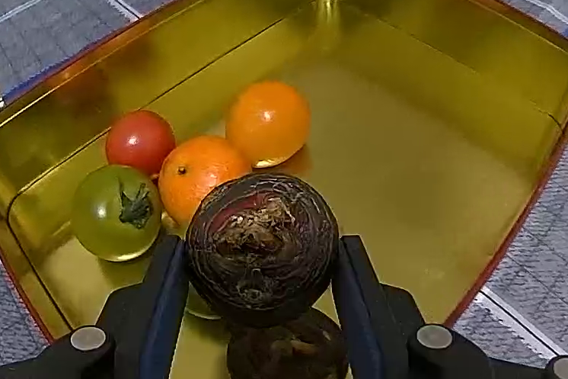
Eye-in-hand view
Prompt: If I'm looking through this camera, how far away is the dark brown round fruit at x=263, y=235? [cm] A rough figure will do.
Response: 10 cm.

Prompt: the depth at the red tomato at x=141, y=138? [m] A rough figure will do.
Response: 0.19 m.

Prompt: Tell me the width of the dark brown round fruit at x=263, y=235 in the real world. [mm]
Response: 36 mm.

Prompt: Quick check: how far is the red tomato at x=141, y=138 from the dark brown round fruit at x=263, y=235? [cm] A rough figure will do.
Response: 10 cm.

